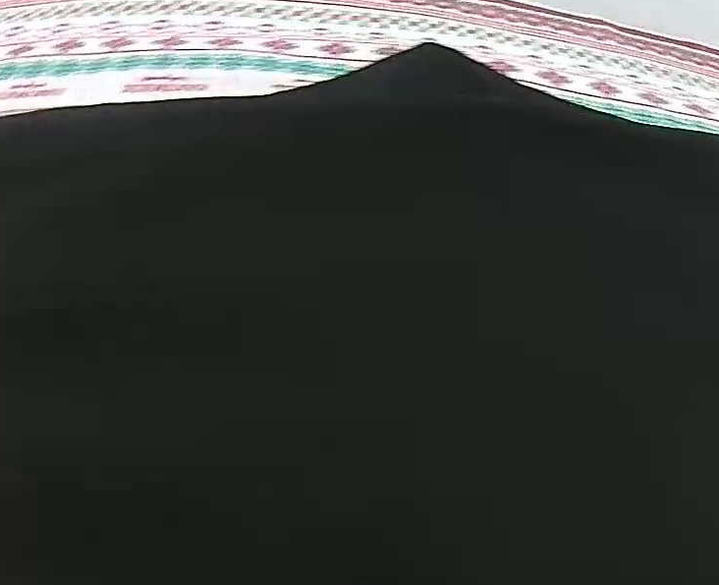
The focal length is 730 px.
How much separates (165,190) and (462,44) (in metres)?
0.197

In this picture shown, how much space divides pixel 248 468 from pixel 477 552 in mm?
53

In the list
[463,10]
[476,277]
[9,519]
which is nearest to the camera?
[9,519]

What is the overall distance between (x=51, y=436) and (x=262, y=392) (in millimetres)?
52

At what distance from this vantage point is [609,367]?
192 millimetres

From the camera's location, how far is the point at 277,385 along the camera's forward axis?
0.177 meters

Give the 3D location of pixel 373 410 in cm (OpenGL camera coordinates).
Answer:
(0.3, -2.8, -17.2)

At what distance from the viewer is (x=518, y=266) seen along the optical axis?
0.712 feet

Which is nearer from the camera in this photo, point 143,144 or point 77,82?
point 143,144

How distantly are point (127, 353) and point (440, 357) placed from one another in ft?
0.265

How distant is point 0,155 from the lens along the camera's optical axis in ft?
0.790

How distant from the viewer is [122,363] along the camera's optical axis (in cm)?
17.8

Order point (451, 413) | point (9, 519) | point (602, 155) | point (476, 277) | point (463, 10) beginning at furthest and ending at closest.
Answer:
point (463, 10) > point (602, 155) > point (476, 277) > point (451, 413) > point (9, 519)

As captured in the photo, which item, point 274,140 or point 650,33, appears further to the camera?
point 650,33

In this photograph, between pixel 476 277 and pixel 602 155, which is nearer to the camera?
pixel 476 277

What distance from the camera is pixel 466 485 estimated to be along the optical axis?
0.520ft

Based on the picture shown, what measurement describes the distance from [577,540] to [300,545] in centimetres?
6.1

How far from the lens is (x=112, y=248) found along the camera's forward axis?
209 millimetres

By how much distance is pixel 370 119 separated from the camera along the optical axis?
0.262 meters

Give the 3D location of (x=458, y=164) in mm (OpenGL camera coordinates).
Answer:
(33, 44, -249)

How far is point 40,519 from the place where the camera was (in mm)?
142

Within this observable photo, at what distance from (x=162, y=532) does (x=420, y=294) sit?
0.097 metres

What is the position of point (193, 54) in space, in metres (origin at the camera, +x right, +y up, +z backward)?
(-0.080, 0.114, -0.329)
